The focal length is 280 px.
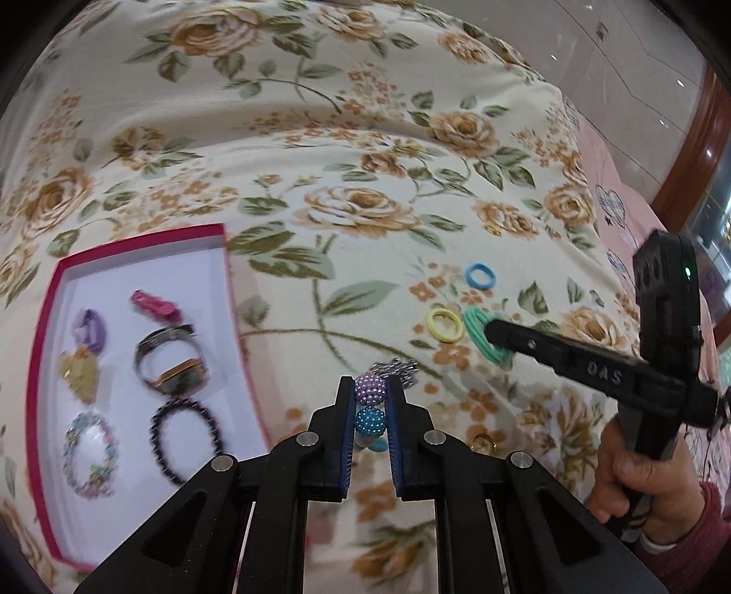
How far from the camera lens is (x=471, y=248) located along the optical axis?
0.354 m

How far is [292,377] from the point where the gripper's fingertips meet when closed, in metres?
0.093

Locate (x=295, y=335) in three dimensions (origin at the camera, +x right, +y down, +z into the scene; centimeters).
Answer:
(-6.1, 1.9, 22.6)

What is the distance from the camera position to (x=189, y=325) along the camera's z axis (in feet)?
0.630

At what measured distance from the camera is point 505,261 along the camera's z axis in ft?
1.173

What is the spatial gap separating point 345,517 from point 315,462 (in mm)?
111

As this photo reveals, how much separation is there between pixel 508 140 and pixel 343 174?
46.8 cm

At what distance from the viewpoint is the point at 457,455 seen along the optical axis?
2.76 inches

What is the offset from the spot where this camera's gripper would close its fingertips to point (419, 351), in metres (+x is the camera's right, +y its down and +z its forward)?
(0.043, -0.001, 0.111)

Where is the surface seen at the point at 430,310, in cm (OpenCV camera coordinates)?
(6.0, -0.3, 27.4)

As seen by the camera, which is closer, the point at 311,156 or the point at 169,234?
the point at 169,234

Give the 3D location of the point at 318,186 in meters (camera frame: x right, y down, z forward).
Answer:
(-0.072, -0.175, 0.357)

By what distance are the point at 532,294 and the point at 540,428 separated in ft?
0.623

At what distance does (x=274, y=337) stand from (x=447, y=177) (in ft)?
1.480

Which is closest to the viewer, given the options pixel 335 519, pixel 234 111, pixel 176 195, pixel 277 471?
pixel 277 471

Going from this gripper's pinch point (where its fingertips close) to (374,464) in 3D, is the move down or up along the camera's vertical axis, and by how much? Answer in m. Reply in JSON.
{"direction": "down", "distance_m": 0.067}

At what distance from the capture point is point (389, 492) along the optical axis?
15.7 cm

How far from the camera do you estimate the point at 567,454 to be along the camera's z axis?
0.189 m

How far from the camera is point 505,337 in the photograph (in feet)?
0.579

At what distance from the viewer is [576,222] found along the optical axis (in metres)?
0.515

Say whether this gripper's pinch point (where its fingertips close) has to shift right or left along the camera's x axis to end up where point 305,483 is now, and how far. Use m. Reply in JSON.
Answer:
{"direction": "left", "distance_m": 0.018}

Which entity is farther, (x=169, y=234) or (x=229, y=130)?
(x=229, y=130)

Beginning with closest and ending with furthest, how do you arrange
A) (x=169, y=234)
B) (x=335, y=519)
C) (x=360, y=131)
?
(x=335, y=519)
(x=169, y=234)
(x=360, y=131)

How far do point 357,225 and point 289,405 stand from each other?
0.741 feet

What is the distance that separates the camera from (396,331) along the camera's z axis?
250mm

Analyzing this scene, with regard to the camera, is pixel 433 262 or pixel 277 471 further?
pixel 433 262

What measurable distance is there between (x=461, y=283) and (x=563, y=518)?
11.23 inches
